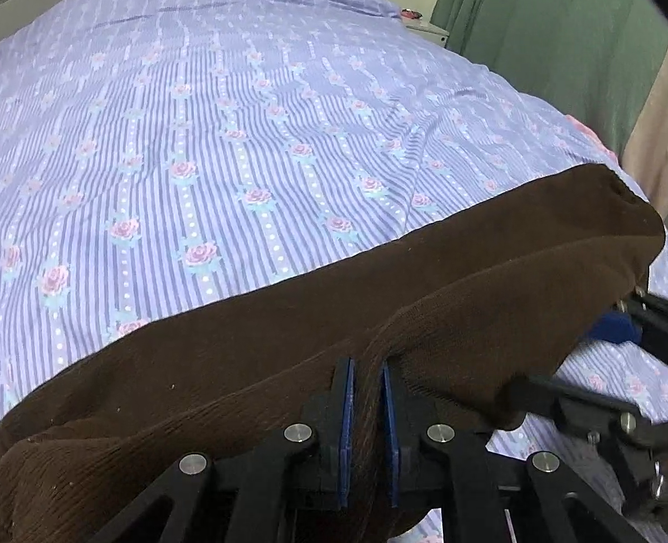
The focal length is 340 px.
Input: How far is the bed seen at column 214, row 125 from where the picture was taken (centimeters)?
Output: 30.2 centimeters
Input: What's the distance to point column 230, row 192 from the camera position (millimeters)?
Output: 251 millimeters
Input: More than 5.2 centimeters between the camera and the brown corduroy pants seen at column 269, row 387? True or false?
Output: True
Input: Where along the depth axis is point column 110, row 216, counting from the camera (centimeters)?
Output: 21.4 centimeters
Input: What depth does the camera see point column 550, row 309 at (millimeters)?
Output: 146 millimeters
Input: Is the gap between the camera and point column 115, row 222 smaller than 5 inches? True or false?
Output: False
